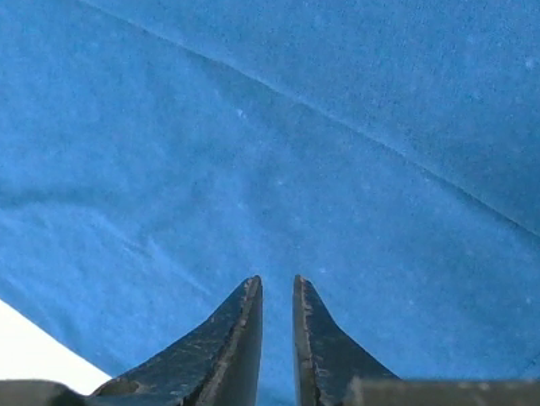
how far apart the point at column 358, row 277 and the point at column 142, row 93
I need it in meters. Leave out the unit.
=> 0.121
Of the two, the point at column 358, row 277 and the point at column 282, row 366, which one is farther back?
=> point at column 282, row 366
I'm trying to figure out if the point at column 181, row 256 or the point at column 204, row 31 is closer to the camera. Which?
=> point at column 204, row 31
